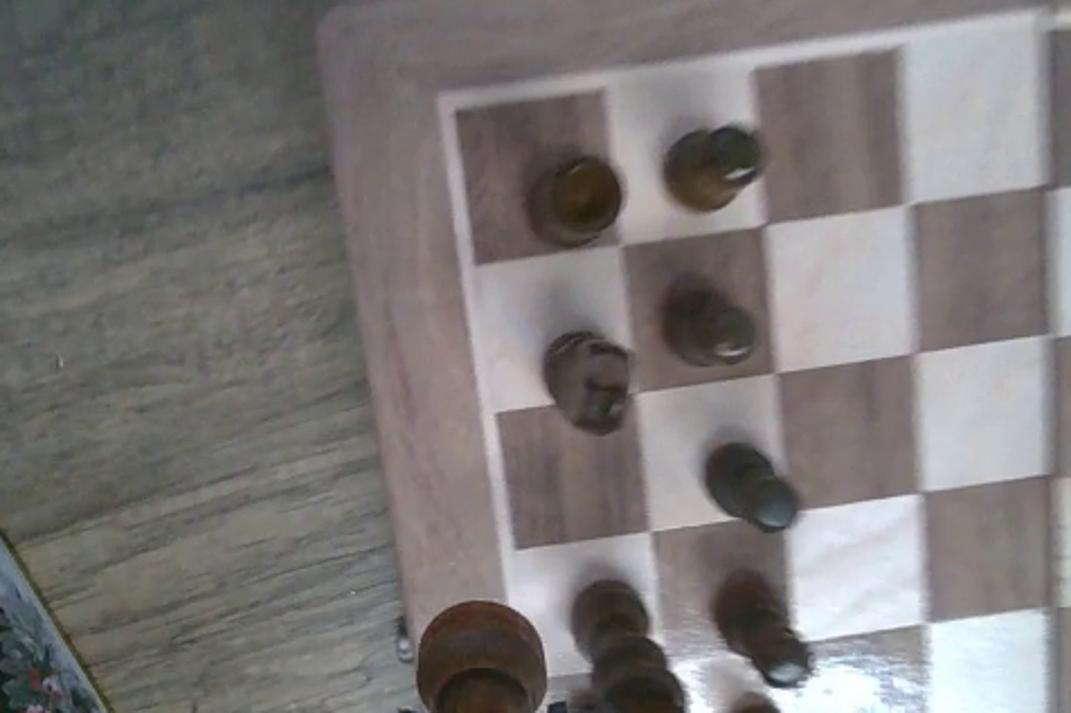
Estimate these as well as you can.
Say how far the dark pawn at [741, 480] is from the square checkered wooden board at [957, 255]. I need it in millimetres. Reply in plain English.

Between the dark pawn at [741, 480] and the square checkered wooden board at [957, 255], the distance is 67 mm.

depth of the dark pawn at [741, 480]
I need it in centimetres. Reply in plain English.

Measured from the camera, the dark pawn at [741, 480] is 17.4 cm away.

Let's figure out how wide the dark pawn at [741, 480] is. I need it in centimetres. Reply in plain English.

For the dark pawn at [741, 480], the width is 1.2 cm.

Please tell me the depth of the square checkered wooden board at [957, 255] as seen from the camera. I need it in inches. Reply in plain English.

The distance between the lens and the square checkered wooden board at [957, 255] is 7.1 in.

